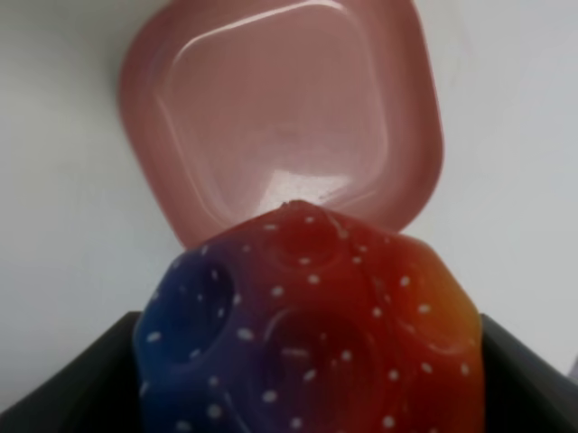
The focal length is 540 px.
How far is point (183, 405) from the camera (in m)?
0.079
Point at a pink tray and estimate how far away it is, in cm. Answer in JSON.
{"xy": [281, 118], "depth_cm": 25.3}
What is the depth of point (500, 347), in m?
0.101
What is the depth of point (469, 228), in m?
0.298
